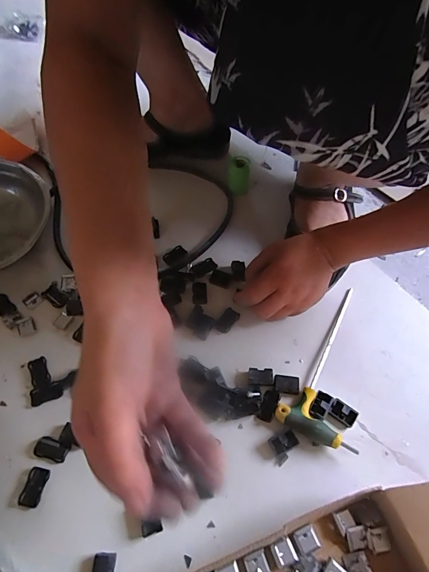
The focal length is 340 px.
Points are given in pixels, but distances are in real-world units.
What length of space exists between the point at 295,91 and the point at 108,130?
17.0 centimetres

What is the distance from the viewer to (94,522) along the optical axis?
0.324 meters

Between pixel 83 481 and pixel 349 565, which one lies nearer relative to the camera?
pixel 349 565

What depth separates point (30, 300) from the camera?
0.441 m

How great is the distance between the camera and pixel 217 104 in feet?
0.591

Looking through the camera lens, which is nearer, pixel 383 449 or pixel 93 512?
pixel 93 512

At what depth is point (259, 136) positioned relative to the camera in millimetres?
175

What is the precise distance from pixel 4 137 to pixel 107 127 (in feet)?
1.173

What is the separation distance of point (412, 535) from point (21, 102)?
848 mm

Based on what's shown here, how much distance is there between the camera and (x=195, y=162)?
0.549 meters

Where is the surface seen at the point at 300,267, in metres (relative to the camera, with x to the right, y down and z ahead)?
(0.098, -0.021, 0.392)

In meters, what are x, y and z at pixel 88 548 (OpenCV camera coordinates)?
(-0.114, 0.238, 0.312)

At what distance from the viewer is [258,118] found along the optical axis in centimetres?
17.2

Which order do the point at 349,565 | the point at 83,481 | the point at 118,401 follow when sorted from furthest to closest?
the point at 83,481 > the point at 349,565 > the point at 118,401

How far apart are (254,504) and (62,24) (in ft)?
1.461

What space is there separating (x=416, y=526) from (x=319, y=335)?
0.207m

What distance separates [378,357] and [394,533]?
0.180 meters

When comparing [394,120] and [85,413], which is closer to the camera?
[394,120]

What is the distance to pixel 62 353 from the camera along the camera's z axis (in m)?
0.405

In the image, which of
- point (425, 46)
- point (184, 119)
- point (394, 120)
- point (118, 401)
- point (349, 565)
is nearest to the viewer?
point (425, 46)

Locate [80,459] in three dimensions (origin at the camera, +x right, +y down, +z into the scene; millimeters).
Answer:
(-136, 177, 349)

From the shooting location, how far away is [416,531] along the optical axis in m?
0.287

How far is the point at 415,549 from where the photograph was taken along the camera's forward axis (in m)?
0.285
